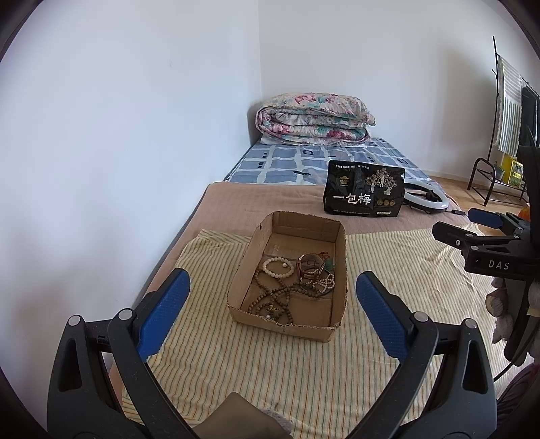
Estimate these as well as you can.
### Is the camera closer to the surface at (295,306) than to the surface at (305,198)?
yes

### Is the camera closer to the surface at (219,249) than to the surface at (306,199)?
yes

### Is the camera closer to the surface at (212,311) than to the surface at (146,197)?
yes

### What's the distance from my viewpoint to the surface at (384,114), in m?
~1.428m

